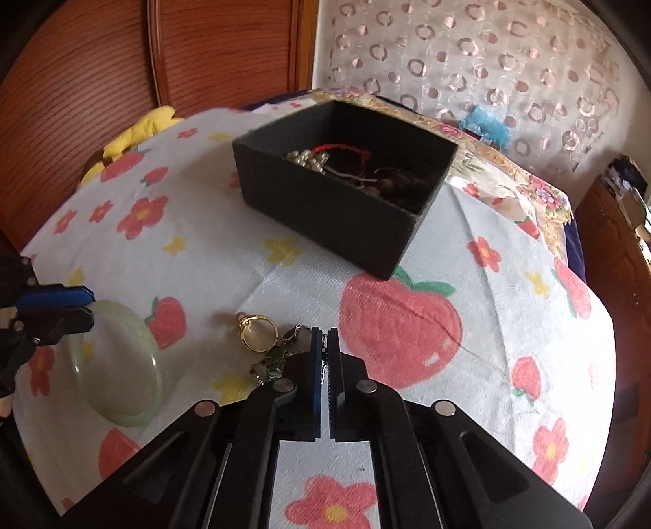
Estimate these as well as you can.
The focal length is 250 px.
(1) Would the point at [281, 315] be more than 200 millimetres from the camera in this shot? Yes or no?
Solution: No
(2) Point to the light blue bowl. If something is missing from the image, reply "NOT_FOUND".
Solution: NOT_FOUND
